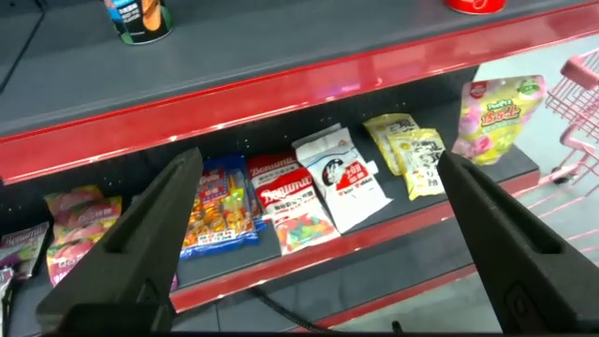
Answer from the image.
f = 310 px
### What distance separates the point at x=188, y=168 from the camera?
0.112 meters

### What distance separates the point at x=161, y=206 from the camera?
0.094 meters

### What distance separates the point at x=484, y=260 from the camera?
0.097 meters

